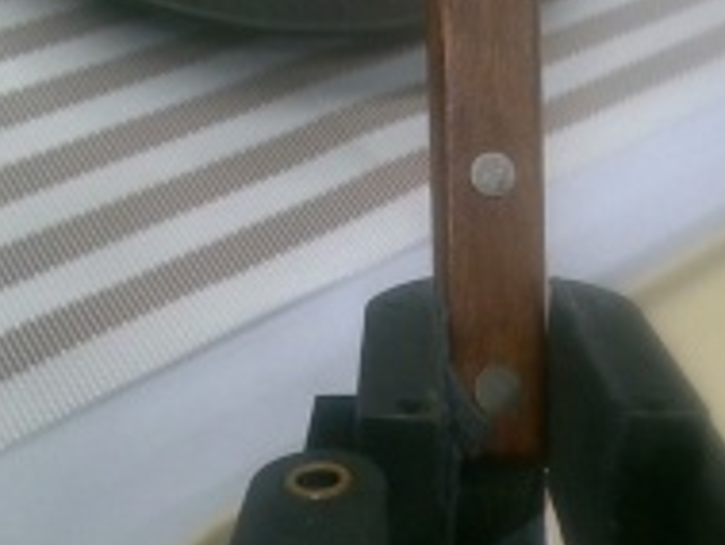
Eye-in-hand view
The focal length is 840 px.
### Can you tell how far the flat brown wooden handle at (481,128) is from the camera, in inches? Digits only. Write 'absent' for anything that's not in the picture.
3.9

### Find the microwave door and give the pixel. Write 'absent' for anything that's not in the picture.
absent

